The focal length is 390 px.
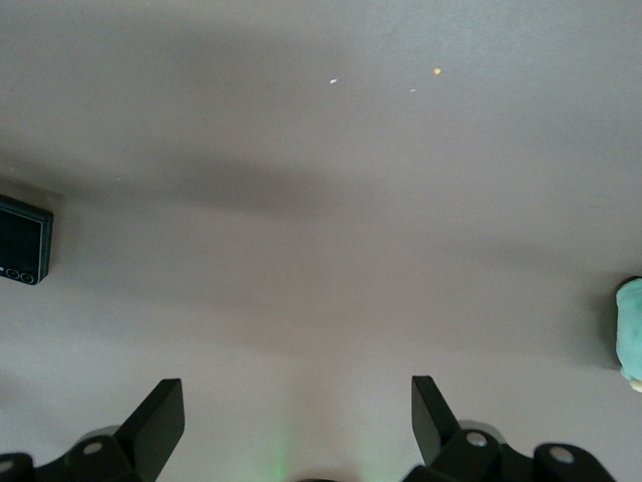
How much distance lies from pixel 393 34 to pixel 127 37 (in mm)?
201

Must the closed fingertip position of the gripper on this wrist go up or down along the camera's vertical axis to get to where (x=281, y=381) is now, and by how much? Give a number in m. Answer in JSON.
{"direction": "down", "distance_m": 0.108}

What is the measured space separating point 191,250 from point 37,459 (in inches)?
17.71

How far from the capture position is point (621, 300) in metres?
0.38

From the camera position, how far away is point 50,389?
0.48 meters

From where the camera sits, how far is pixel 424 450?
5.02 inches

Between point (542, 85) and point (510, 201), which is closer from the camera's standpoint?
point (542, 85)

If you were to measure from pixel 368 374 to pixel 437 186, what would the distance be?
0.789 feet

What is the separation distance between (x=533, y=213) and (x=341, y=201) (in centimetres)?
17.8

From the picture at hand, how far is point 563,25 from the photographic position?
0.930ft

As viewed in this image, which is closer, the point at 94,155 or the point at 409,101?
the point at 409,101

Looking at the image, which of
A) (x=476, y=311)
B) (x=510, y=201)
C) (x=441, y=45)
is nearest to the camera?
(x=441, y=45)

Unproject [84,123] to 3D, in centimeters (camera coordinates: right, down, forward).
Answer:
(-20.0, -10.0, 32.3)

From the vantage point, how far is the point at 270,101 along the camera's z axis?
12.32 inches

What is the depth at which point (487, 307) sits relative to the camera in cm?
41.0

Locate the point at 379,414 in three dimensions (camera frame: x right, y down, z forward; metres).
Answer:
(0.072, 0.220, 0.495)

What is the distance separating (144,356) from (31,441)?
0.26 metres

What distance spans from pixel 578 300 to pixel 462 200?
180 millimetres

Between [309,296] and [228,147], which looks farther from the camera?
[309,296]

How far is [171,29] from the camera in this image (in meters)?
0.29

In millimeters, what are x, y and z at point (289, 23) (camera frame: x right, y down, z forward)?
(-25, -162, 285)

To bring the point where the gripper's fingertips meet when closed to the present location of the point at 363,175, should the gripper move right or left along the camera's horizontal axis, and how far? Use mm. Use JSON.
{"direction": "right", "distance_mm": 46}

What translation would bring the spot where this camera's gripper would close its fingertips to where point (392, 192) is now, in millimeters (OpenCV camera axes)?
(73, -105, 185)

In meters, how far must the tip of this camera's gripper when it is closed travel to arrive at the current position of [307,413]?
0.37

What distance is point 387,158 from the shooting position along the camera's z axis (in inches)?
13.13

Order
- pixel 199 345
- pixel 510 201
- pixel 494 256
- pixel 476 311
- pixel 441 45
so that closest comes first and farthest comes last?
pixel 441 45 → pixel 510 201 → pixel 494 256 → pixel 476 311 → pixel 199 345

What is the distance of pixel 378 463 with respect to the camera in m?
0.55
